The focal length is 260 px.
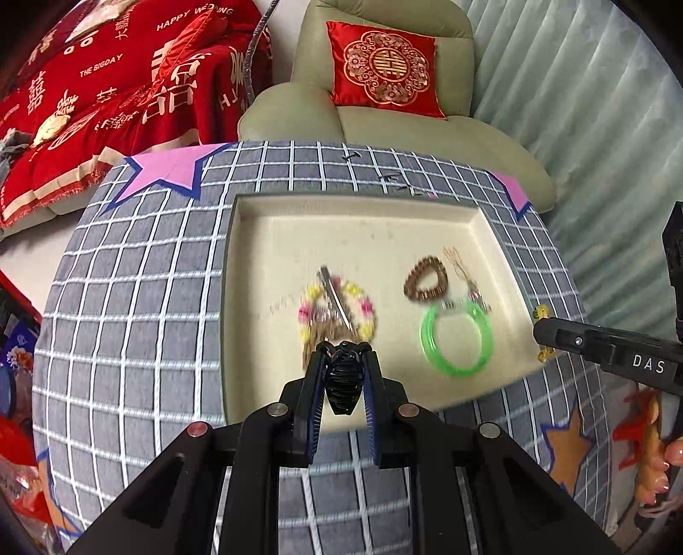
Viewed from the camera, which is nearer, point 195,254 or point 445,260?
point 195,254

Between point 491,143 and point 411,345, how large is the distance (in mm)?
855

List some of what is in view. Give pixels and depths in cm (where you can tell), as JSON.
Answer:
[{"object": "brown bead bracelet", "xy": [425, 282]}, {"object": "grey grid cloth", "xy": [141, 273], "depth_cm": 20.4}, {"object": "red blanket", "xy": [98, 94]}, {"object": "cream tray", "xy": [265, 239], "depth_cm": 24.4}, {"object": "red cushion", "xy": [384, 73], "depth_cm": 62.9}, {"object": "green bangle", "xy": [455, 335]}]

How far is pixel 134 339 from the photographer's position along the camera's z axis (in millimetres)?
175

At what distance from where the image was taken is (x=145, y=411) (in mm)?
150

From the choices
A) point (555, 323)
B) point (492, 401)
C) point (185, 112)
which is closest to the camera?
point (555, 323)

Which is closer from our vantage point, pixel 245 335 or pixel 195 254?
pixel 245 335

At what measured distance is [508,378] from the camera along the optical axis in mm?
222

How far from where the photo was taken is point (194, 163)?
29.0 cm

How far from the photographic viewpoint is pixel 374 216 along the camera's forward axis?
0.930 feet

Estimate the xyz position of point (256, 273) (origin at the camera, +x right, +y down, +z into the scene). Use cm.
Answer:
(-7.8, -1.6, 22.4)

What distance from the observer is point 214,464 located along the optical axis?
57mm

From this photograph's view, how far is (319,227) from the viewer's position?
0.264 m

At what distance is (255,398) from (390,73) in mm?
937

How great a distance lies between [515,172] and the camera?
62.2cm

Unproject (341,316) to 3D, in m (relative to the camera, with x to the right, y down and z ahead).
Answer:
(-0.002, 0.020, 0.213)

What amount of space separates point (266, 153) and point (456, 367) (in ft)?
1.139

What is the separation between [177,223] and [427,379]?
11.53 inches
